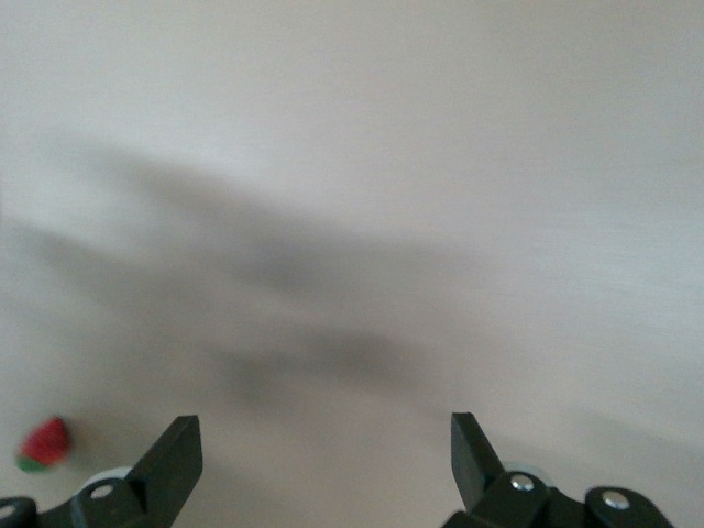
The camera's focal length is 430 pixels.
- tool tip to the strawberry along axis (metres): 0.15
- the strawberry in-plane gripper correction (metres): left 0.22, down 0.09
